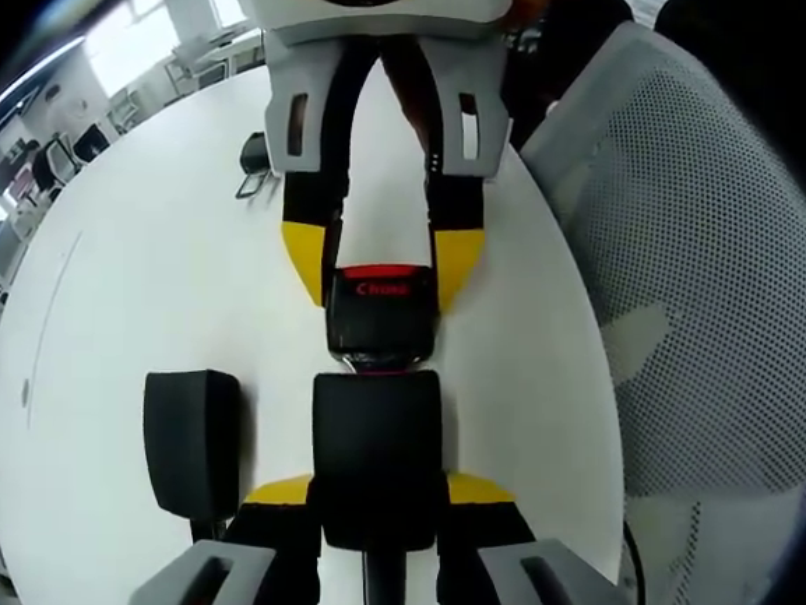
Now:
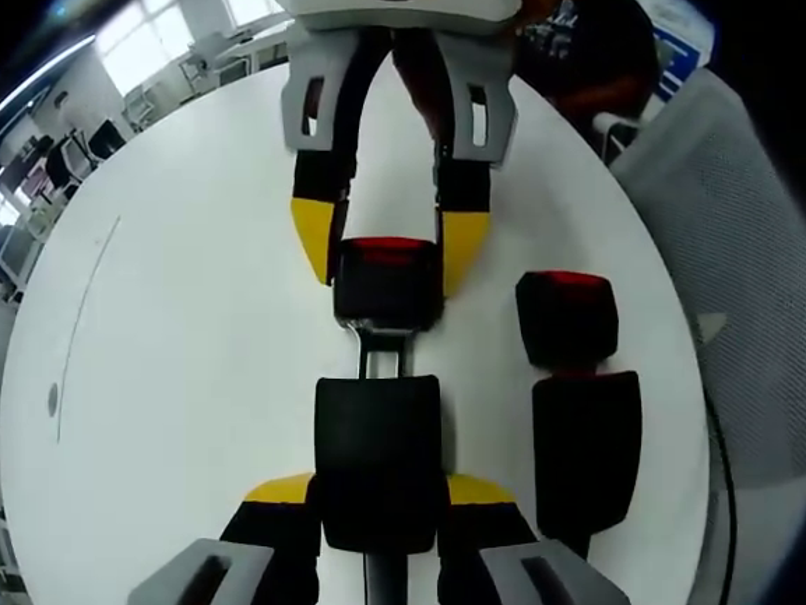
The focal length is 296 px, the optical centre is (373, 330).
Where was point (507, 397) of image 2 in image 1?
hidden
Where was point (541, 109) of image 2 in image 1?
hidden
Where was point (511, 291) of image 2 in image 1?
hidden
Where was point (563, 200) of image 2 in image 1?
hidden
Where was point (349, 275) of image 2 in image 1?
moved
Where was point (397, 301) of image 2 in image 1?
moved
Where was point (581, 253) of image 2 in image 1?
hidden
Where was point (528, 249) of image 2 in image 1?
[382, 232]
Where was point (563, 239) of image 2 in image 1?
hidden
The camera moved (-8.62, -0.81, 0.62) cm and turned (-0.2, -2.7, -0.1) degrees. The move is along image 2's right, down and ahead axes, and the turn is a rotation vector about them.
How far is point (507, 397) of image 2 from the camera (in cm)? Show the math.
In image 1: hidden, so can't triangulate
Estimated depth ~ 13.7 cm
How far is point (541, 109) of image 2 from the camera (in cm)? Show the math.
In image 1: hidden, so can't triangulate
Estimated depth ~ 23.6 cm
